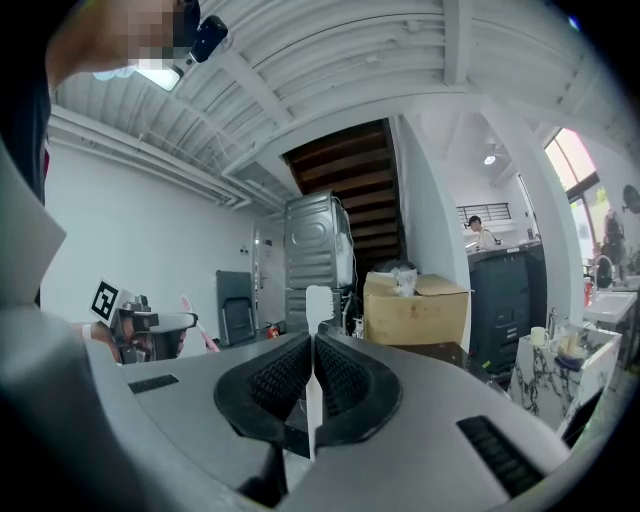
[request] Straight-line distance, the spot at x=381, y=225 to the spot at x=218, y=234?
(A) 2.54 m (B) 1.74 m
[reply] (A) 2.54 m
[request] what is distance of the spot at x=218, y=234 to the camera
(A) 4.51 m (B) 2.08 m (C) 9.81 m
[reply] (B) 2.08 m
[request] camera to the spot at x=381, y=225 distance pls
(A) 4.00 m (B) 0.70 m (C) 1.25 m (D) 2.24 m
[reply] (D) 2.24 m
[request] Estimate the real-world distance between the spot at x=230, y=227 and the spot at x=395, y=219.
(A) 7.56 m (B) 4.45 m (C) 12.84 m (D) 2.62 m
[reply] (D) 2.62 m
[request] From where this photo was taken, how far away is the spot at x=202, y=277?
(A) 3.61 m (B) 1.77 m
[reply] (B) 1.77 m
[request] Camera distance of the spot at x=395, y=219?
(A) 2.07 m (B) 1.06 m
[reply] (A) 2.07 m
